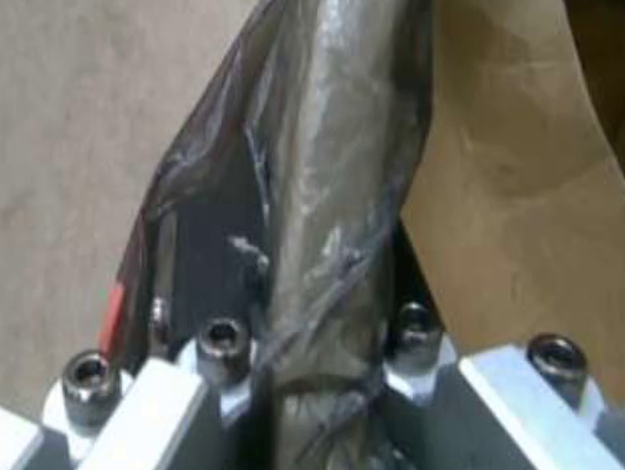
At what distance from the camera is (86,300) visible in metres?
0.582

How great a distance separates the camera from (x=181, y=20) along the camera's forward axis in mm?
764

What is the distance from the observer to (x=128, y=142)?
0.672 metres

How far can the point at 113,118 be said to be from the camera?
0.687 metres

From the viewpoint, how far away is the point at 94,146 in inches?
26.29

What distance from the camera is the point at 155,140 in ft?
2.218

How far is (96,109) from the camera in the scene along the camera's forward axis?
0.693 m

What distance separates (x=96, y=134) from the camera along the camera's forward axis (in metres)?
0.676

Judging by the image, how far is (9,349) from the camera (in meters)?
0.554
